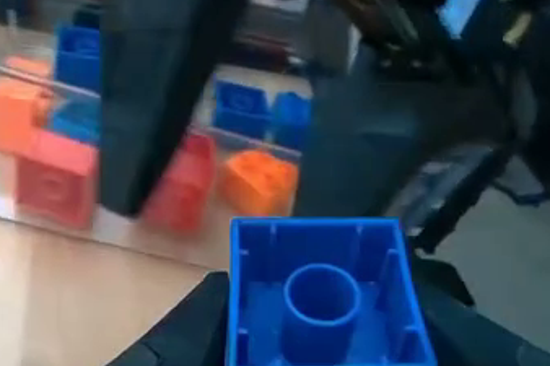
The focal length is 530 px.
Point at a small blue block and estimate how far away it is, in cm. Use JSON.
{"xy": [243, 109], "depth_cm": 30.9}
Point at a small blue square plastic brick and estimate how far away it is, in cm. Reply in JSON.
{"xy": [329, 350], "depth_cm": 8.5}
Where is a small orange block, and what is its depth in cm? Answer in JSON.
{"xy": [261, 178], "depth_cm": 27.6}
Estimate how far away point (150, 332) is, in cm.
7.9
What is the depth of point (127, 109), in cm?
10.1
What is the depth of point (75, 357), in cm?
19.9
